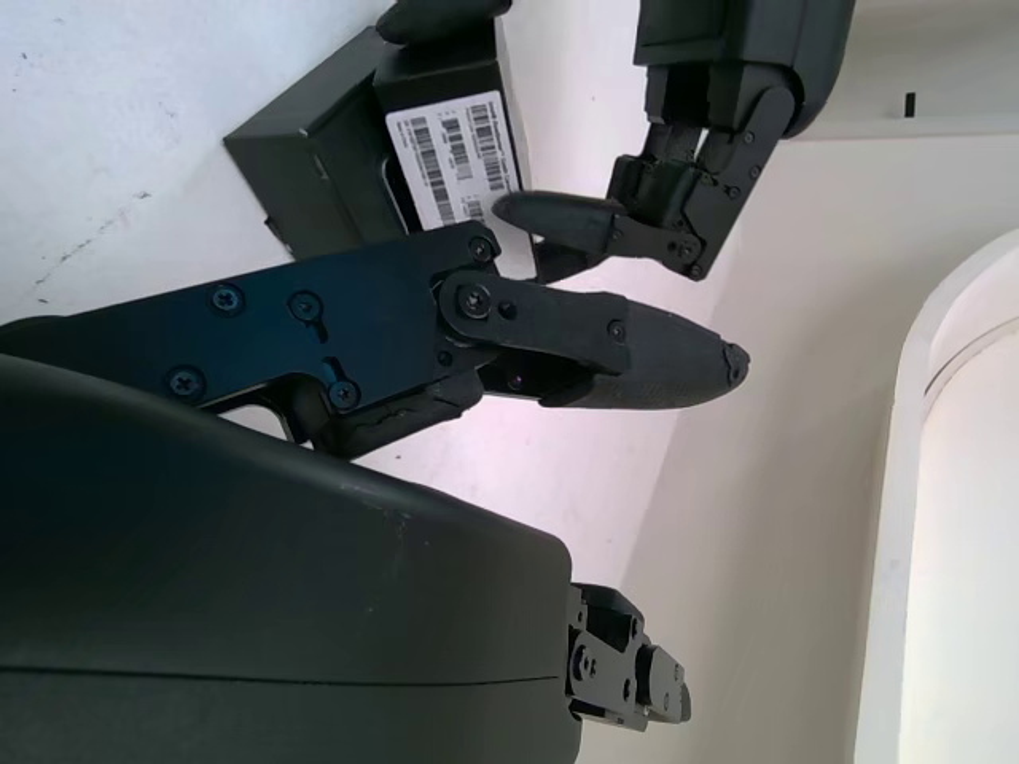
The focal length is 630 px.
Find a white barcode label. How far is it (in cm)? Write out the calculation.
Pixel: (454, 150)
Edges: (413, 195), (516, 173)
Size in the image = √((516 - 413)² + (195 - 173)²) = 105 px
True size ≈ 3.5 cm
Depth = focal length × true size / size in the image = 630 × 3.5 / 105 = 21.0 cm
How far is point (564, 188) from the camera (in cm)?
41.7
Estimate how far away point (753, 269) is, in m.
1.272
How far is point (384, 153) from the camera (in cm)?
20.9
